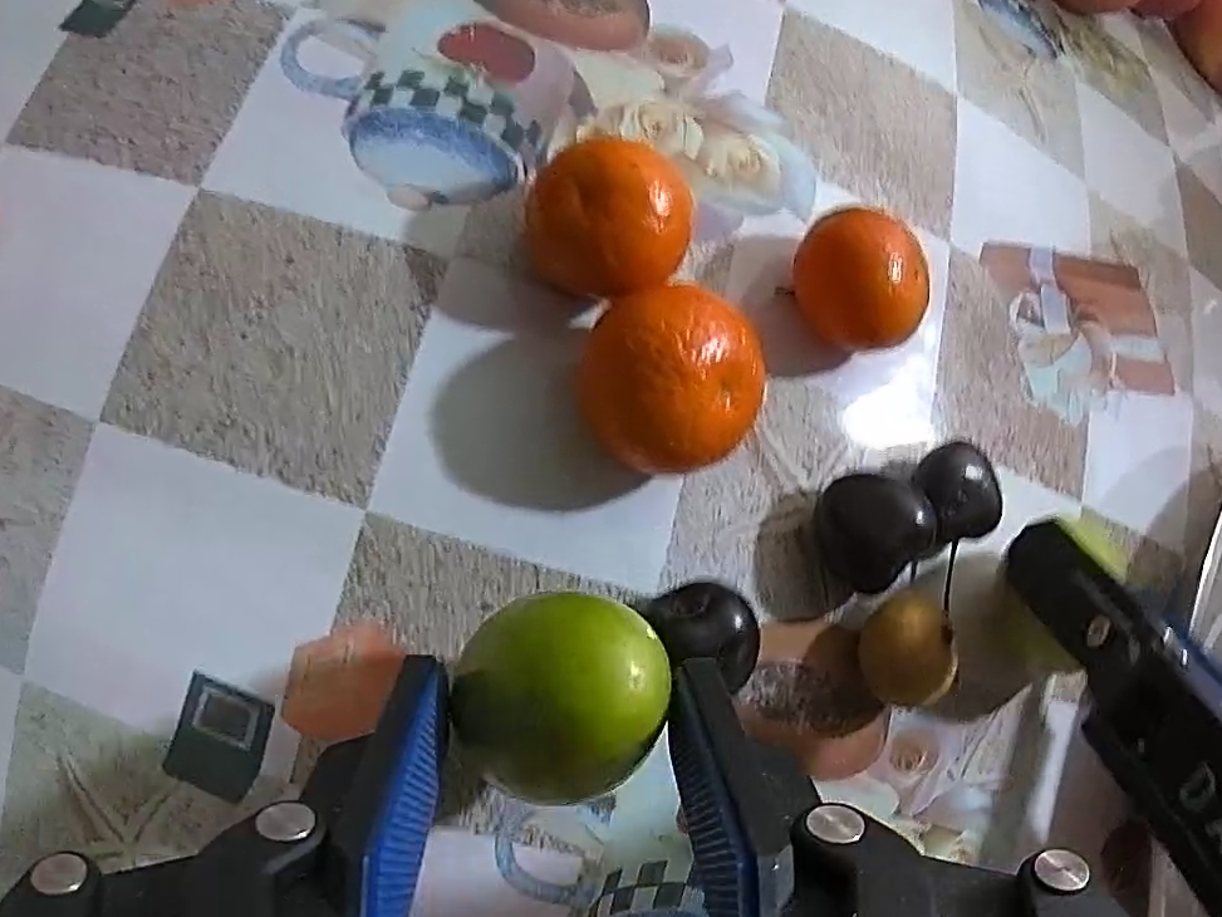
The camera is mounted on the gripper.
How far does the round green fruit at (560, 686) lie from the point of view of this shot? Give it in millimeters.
101mm

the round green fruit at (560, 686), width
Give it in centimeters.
3.2cm

